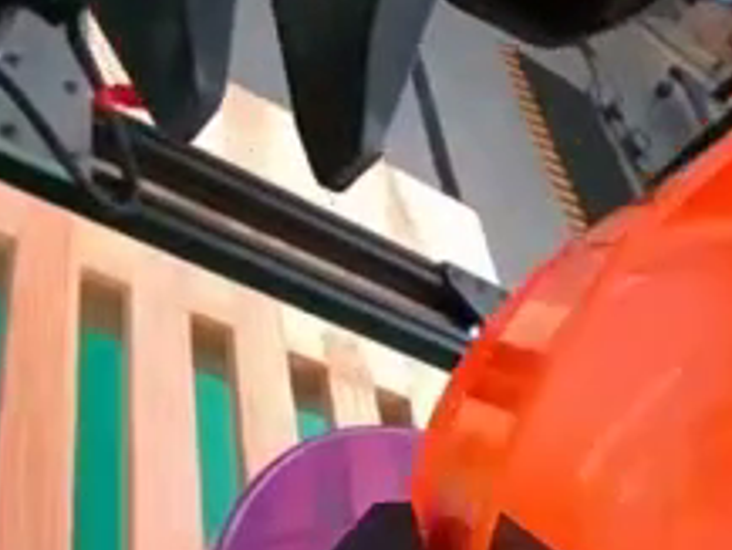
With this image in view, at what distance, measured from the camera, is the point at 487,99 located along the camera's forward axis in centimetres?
334.0

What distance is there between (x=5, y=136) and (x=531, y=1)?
283 millimetres

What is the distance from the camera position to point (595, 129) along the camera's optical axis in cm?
379.3

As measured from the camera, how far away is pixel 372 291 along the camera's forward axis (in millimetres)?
601

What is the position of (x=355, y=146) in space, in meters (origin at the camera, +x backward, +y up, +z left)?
(-0.145, 0.016, 0.001)

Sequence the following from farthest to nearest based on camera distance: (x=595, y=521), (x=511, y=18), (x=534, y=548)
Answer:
(x=511, y=18) > (x=595, y=521) > (x=534, y=548)

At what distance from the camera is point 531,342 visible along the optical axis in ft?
0.335

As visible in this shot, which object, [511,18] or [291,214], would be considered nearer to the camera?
[511,18]

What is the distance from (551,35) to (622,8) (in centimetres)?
1.5

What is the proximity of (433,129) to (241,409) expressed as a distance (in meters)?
2.761

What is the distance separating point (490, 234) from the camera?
2759 mm

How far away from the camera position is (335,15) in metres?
0.158

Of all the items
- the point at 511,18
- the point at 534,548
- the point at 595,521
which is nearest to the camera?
the point at 534,548

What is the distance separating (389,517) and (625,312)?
0.044 meters

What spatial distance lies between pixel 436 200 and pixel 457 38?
9.328 feet

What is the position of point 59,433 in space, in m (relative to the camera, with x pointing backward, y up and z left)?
(-0.194, -0.028, 0.055)

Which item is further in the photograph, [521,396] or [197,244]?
[197,244]

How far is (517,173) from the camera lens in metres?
3.126

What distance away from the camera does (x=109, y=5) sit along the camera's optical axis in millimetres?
148

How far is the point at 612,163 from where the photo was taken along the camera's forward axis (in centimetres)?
368.4

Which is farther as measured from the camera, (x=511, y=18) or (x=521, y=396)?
(x=511, y=18)

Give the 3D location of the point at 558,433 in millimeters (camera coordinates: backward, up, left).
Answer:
(-126, -18, -22)

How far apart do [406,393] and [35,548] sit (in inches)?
4.65
